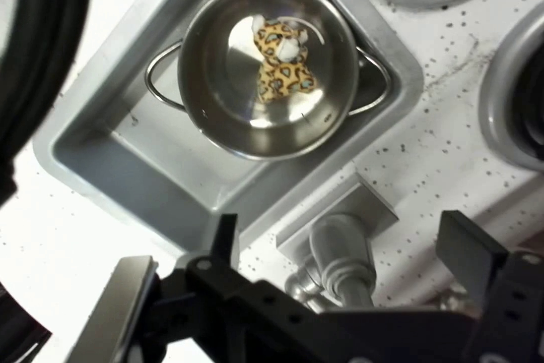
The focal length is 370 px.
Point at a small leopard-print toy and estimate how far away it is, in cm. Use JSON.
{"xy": [286, 75], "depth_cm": 30.0}
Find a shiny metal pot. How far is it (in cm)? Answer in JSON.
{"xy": [268, 134], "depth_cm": 31.2}
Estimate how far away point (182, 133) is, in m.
0.338
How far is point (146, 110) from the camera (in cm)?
32.3
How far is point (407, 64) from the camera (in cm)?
25.3
